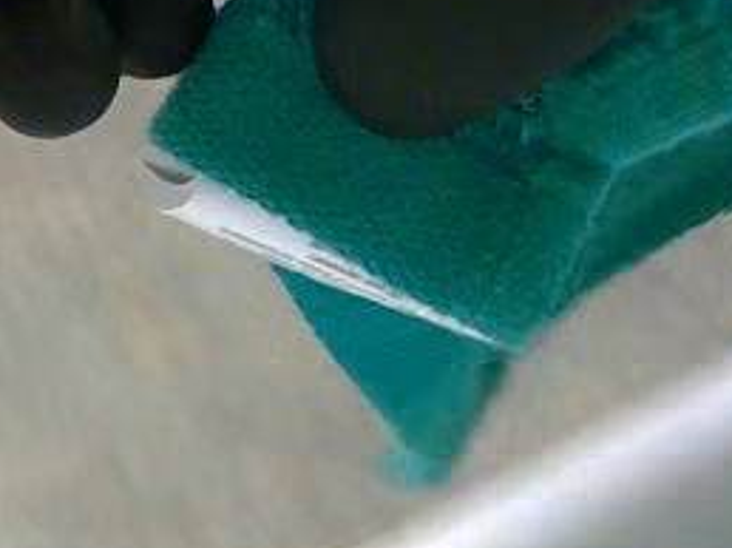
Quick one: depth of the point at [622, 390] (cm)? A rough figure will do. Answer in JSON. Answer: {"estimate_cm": 62}
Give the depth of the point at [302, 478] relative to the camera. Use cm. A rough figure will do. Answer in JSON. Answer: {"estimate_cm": 58}
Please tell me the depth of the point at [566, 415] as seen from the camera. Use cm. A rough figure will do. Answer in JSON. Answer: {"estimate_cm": 61}
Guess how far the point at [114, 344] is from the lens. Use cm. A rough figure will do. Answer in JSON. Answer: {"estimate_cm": 55}
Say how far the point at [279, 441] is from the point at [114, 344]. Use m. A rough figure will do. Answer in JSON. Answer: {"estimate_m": 0.10}
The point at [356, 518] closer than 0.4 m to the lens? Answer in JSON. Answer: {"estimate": false}
